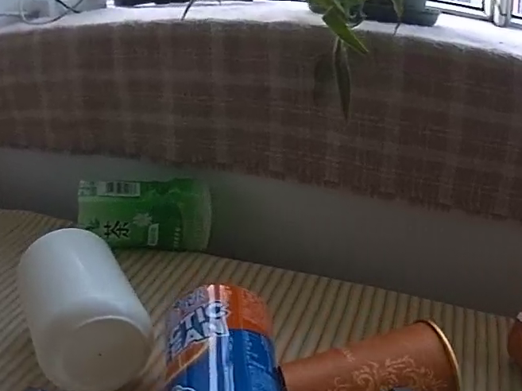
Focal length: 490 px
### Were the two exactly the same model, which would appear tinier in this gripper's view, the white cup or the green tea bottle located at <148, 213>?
The green tea bottle.

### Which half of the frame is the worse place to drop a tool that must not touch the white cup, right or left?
Left.

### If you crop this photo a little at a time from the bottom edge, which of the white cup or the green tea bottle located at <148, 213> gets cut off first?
The white cup.

